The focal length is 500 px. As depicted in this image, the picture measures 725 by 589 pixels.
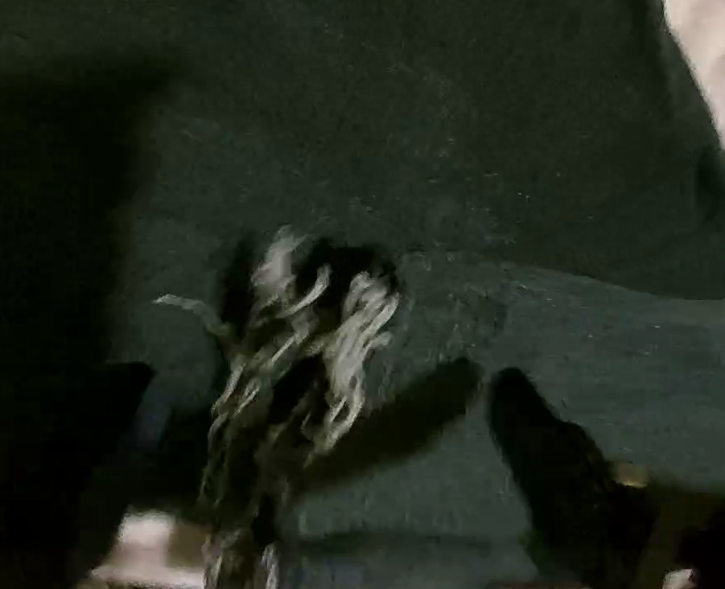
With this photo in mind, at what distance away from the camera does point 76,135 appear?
0.067 m

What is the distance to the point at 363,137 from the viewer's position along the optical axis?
83 mm

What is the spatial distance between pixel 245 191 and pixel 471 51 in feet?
0.163

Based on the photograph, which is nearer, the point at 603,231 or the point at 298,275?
the point at 298,275

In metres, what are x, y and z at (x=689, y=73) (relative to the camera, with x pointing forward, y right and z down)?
(0.105, 0.094, -0.058)

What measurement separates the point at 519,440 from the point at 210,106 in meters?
0.093

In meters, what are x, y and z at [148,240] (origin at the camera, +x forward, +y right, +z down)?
(0.076, -0.036, -0.008)

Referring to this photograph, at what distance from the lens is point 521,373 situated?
11.4cm

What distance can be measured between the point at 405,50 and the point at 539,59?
32mm

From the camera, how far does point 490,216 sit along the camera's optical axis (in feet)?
0.325

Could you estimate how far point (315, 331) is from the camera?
0.092m

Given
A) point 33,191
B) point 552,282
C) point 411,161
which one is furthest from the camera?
point 552,282

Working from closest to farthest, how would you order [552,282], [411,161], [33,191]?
1. [33,191]
2. [411,161]
3. [552,282]

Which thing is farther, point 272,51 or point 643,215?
point 643,215

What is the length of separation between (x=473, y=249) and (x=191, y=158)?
59 millimetres

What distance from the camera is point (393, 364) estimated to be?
0.101m

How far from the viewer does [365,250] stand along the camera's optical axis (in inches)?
3.67

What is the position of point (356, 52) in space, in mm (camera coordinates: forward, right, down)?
(76, -1, -41)

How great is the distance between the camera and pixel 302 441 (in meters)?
0.097

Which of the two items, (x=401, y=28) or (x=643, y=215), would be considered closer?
(x=401, y=28)

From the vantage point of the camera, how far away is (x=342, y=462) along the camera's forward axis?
0.104m

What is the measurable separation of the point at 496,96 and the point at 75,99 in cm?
7.7

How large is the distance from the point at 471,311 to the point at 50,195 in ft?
0.283
